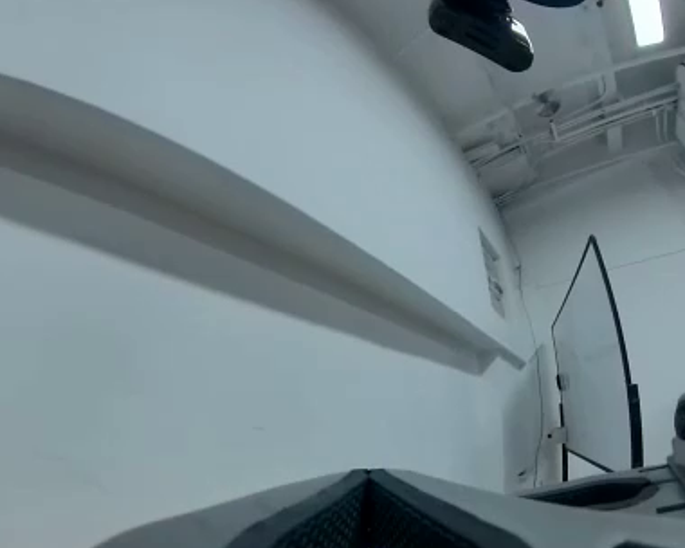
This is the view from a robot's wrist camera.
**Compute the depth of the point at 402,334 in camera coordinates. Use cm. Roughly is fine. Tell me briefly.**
99 cm, roughly.

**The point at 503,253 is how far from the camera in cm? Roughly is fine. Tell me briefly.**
Looks like 213 cm.

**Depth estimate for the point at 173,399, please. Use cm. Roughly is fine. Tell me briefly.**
Estimated at 42 cm.

